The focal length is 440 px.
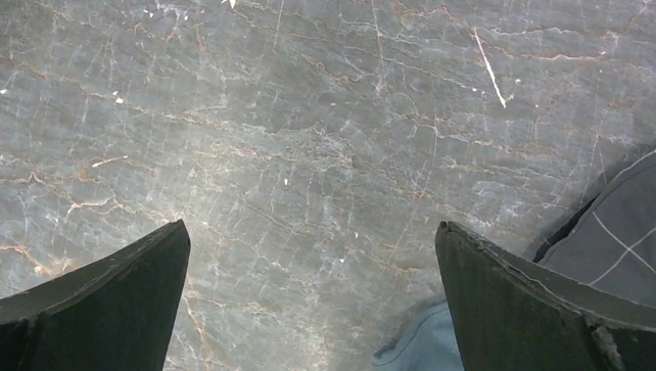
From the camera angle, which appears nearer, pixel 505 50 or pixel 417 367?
pixel 417 367

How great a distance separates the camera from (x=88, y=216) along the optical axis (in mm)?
379

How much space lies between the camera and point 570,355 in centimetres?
7.3

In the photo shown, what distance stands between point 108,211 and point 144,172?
4.7cm

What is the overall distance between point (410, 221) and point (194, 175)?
185mm

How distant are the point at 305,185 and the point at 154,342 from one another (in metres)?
0.26

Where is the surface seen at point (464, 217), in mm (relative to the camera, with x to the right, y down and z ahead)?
(110, 26, 360)

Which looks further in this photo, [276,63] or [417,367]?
[276,63]

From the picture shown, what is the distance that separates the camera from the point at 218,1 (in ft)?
1.22

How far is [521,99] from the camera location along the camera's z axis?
1.171 ft

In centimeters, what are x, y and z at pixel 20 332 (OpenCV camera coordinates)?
(-4.6, 2.2, 6.4)

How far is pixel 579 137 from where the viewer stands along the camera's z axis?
0.35 m

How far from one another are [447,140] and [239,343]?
0.24 m

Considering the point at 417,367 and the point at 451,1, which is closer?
the point at 417,367

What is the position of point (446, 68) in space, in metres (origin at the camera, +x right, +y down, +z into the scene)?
(0.096, -0.095, 0.360)

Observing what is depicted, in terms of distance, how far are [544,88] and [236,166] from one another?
258 mm

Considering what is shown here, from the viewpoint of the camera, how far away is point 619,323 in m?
0.07

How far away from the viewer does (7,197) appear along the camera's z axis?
38.4 centimetres

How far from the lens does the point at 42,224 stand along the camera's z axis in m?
0.38

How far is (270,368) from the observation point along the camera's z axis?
369 mm

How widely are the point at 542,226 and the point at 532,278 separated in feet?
0.95
